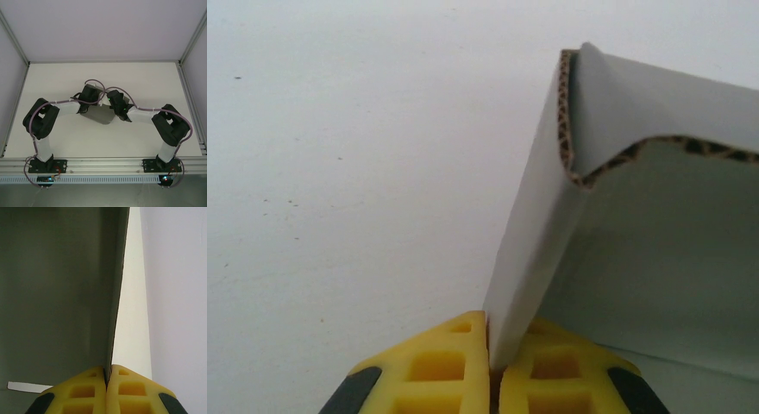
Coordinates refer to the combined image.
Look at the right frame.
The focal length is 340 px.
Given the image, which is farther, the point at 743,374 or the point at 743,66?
the point at 743,66

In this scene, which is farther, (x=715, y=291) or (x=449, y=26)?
(x=449, y=26)

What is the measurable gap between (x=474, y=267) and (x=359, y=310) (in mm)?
47

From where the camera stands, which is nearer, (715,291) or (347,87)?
(715,291)

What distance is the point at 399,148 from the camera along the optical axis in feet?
0.496

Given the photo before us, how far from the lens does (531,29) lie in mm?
182

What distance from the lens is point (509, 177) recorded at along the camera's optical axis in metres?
0.151

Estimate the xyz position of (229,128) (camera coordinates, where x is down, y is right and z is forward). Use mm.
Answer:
(-34, -111, 148)

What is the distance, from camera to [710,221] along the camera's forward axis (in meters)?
0.112

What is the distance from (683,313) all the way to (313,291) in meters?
0.141

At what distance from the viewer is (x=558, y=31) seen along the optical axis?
0.183 m

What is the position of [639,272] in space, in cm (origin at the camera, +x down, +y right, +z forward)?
(2.4, 5.7, 12.2)

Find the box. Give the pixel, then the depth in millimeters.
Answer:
(621,250), 118 millimeters

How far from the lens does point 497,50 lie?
174 mm

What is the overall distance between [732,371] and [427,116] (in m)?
0.166

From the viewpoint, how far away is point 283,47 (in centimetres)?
16.4

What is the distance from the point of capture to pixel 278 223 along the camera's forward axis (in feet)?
0.445

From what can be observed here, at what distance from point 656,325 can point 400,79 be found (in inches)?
6.12
